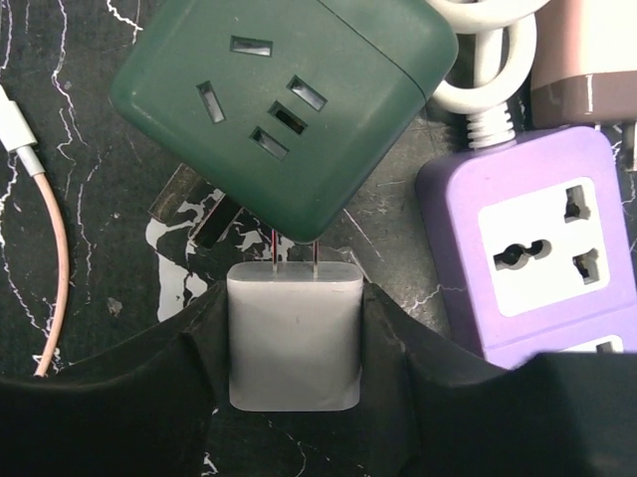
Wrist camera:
Q: camera to the purple strip seen at (532,248) distance pls
Report lengths in cm.
A: 12.6
Q: Report the depth value at the green socket cube seen at (284,99). Report lengths in cm.
A: 8.7
Q: Say the depth of the plug seen at (294,343). Report lengths in cm.
A: 12.5
Q: Which is more close to camera, point (403,445) or point (231,410)?
A: point (403,445)
Q: how far is point (403,445) from the green socket cube seen at (284,99) in real life
Report lengths in cm.
A: 6.8
Q: In this image, is point (276,250) over 30 centimeters away from the camera?
A: no
Q: Range to point (348,441), in cm?
A: 16.5
Q: Please tell me the depth of point (621,82) as seen from the camera. Report lengths in cm.
A: 12.0
